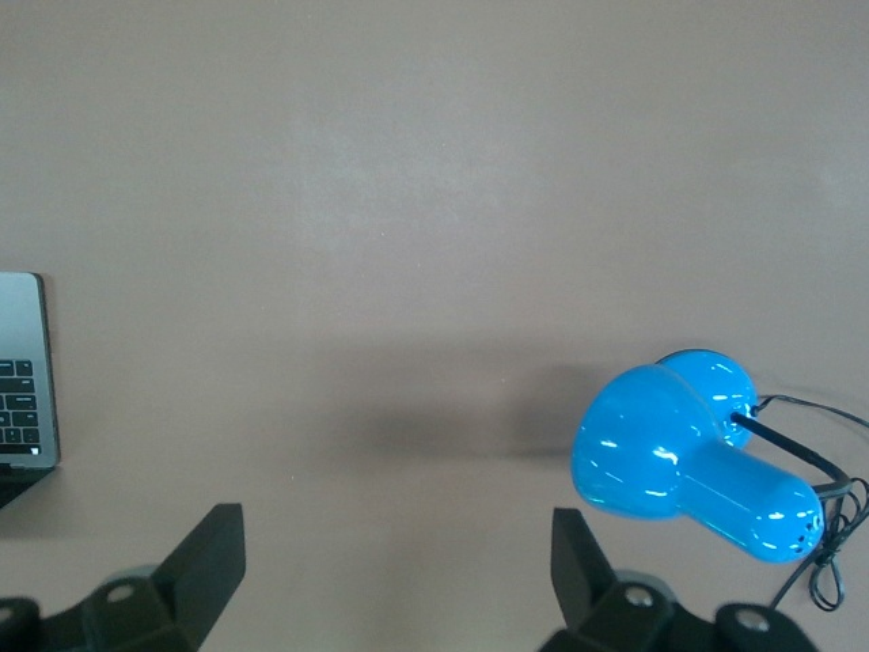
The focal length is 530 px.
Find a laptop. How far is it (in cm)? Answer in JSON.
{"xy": [29, 421], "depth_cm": 55.6}
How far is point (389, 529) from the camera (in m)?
0.596
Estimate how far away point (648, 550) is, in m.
0.610
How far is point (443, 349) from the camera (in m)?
0.568
